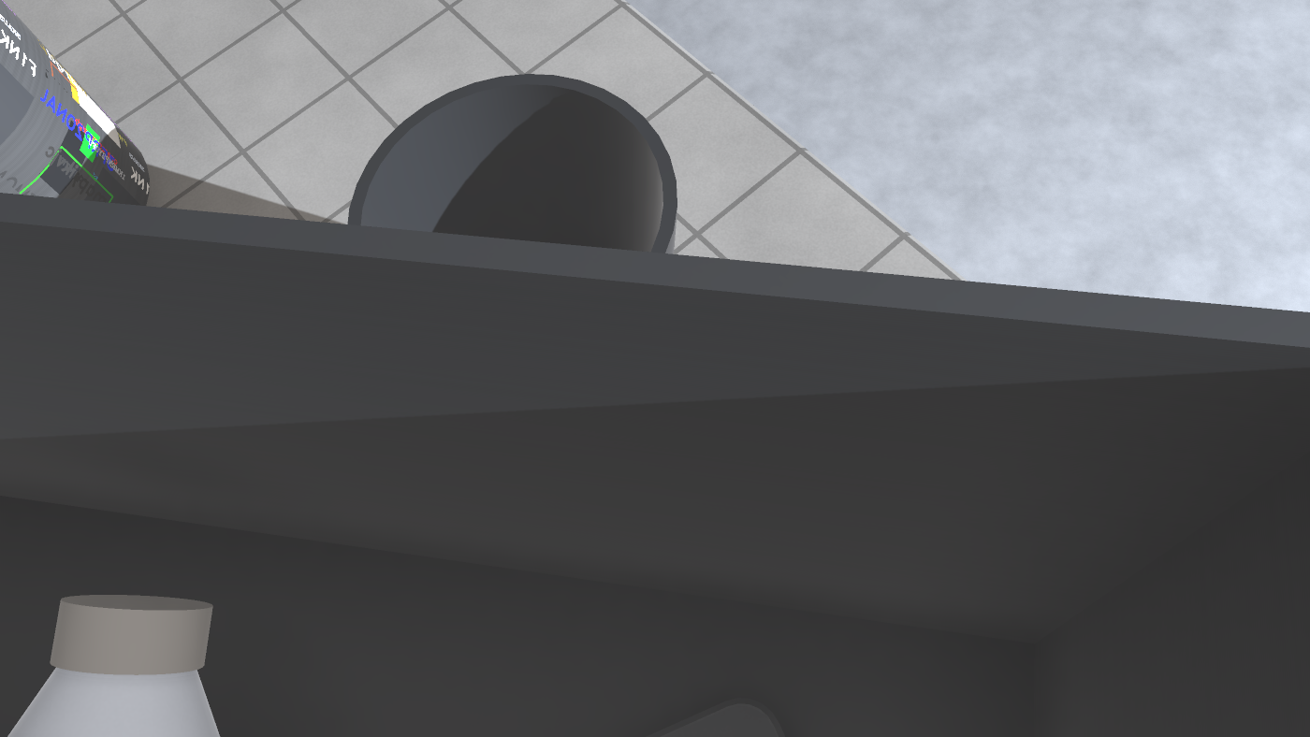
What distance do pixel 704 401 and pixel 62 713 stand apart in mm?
154

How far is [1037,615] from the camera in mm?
225

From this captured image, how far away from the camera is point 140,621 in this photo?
0.210 m

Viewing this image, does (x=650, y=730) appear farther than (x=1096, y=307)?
Yes

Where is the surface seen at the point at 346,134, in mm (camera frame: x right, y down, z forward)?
(-104, -79, 344)

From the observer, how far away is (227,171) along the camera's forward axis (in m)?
0.342

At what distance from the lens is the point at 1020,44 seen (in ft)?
4.734

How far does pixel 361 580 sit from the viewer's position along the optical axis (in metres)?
0.276

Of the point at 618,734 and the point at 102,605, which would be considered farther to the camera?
the point at 618,734

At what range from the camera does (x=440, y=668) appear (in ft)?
0.866

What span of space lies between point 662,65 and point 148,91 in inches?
7.18

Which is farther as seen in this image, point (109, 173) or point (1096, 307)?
point (109, 173)

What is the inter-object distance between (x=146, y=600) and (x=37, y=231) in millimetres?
127

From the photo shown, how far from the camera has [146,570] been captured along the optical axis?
28.3 centimetres

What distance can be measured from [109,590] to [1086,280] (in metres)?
1.229

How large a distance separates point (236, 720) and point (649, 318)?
0.203 m

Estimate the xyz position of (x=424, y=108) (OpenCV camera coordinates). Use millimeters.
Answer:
(-52, -59, 231)

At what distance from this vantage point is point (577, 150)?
246 mm

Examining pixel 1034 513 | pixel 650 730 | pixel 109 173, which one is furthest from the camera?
pixel 109 173

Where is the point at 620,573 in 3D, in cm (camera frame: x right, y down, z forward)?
(-0.9, 5.2, 25.6)

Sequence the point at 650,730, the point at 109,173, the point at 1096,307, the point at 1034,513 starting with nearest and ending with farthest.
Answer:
the point at 1096,307
the point at 1034,513
the point at 650,730
the point at 109,173

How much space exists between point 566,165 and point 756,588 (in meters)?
0.114

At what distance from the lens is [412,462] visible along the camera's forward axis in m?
0.194
